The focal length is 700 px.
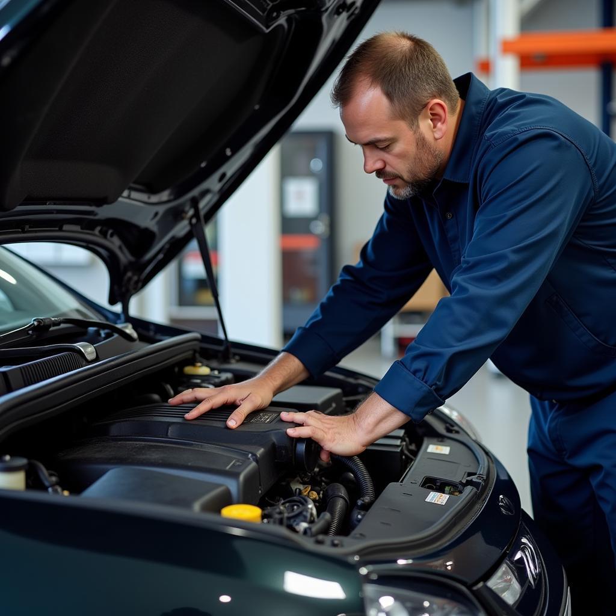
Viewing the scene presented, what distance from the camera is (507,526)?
1263 mm

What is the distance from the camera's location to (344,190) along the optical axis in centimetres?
758

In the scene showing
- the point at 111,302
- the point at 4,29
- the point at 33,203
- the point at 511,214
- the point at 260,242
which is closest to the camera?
the point at 4,29

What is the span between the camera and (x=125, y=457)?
1.19 m

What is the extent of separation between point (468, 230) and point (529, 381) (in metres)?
0.36

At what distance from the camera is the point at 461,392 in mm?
4945

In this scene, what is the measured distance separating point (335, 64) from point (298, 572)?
4.15ft

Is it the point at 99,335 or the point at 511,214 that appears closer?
the point at 511,214

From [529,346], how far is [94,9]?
1.05m

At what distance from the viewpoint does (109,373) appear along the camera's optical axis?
53.3 inches

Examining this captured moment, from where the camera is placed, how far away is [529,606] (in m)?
1.11

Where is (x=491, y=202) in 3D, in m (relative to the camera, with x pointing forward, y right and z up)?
(1.32, 0.35, 0.20)

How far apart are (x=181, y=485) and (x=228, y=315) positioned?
3.88m

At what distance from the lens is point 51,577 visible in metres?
0.96

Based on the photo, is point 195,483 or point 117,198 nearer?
point 195,483

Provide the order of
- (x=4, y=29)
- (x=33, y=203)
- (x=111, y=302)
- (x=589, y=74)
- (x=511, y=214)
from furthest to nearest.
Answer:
(x=589, y=74) → (x=111, y=302) → (x=33, y=203) → (x=511, y=214) → (x=4, y=29)

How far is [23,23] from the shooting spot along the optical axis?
0.96m

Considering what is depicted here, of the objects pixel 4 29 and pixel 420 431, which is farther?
pixel 420 431

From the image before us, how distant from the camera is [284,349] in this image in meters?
1.77

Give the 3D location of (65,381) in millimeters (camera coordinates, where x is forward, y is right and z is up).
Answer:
(1230, -426, -129)

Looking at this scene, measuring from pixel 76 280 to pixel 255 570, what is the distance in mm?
4520

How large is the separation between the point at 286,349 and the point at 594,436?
2.43 ft

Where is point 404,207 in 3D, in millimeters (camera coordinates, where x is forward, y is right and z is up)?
(1757, 243, 252)
